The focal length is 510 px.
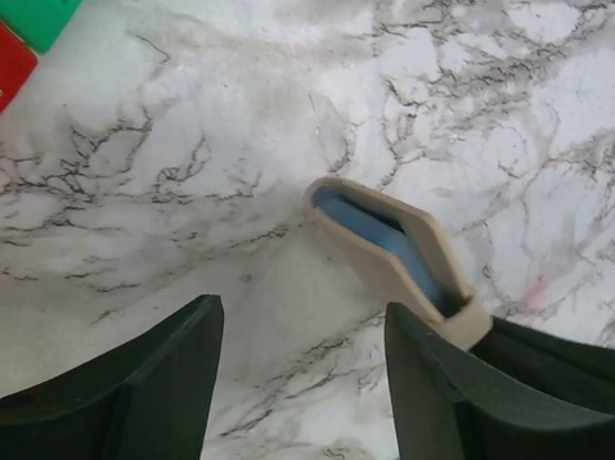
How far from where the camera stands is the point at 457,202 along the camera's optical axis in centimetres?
31.9

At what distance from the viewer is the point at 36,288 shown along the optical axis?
0.198 metres

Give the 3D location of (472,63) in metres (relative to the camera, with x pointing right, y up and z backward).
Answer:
(0.099, 0.099, -0.302)

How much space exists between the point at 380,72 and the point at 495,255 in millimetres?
162

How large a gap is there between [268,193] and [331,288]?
6.8cm

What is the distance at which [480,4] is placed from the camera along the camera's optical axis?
29.6 centimetres

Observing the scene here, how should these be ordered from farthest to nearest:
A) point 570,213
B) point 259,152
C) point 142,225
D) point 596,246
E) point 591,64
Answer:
point 596,246
point 570,213
point 591,64
point 259,152
point 142,225

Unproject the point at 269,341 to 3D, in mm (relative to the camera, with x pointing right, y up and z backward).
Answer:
(-20, -58, -262)

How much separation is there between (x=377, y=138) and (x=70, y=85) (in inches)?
5.96

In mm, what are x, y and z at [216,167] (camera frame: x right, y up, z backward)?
(-41, 28, -228)

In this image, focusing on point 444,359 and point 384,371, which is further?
point 384,371

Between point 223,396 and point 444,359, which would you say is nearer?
point 444,359

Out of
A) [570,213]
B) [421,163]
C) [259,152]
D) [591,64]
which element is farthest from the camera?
[570,213]

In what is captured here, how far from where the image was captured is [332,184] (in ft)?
0.786

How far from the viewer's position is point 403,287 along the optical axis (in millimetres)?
189

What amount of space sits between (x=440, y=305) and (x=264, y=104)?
4.70 inches

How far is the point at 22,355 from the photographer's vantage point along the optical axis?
0.199 meters

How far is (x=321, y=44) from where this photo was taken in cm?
24.4

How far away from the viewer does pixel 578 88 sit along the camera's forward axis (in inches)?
14.36

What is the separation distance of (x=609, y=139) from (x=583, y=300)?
0.456 feet

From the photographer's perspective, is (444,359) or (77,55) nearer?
(444,359)

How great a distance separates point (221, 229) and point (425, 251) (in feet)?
0.313

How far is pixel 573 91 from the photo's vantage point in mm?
363
